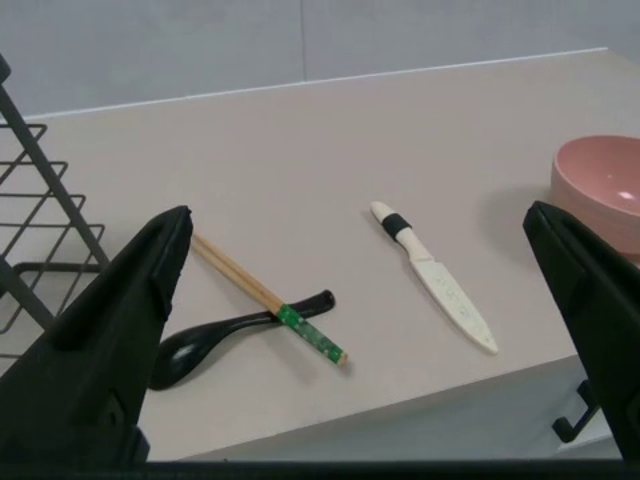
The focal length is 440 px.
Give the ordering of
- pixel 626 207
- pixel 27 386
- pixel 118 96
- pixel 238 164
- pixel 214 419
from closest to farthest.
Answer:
pixel 27 386 → pixel 214 419 → pixel 626 207 → pixel 238 164 → pixel 118 96

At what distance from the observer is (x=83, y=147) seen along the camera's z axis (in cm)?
62.3

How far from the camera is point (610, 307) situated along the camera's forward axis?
0.09m

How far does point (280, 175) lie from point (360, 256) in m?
0.18

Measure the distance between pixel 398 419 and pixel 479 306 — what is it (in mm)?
125

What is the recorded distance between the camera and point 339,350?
0.31 metres

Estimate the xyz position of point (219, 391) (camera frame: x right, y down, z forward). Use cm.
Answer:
(-7.5, 11.2, 32.4)

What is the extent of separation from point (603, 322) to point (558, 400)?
0.40m

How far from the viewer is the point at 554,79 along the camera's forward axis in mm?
765

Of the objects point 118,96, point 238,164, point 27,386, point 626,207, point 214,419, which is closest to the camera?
point 27,386

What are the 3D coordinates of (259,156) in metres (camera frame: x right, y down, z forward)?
(-0.080, -0.110, 0.583)

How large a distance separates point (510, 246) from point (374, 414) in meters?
0.23

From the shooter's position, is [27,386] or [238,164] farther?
[238,164]

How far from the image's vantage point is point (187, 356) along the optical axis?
0.32 m

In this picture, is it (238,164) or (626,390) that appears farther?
(238,164)

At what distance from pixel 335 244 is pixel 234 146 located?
0.25 m

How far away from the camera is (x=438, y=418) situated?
368mm

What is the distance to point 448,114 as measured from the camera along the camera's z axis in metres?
0.67

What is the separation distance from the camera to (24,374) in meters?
0.07

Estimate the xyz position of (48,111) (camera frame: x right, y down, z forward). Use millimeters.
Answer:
(-432, -205, 708)

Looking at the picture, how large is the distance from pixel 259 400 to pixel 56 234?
307mm

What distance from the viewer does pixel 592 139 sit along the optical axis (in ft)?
1.50

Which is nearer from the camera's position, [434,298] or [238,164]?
[434,298]
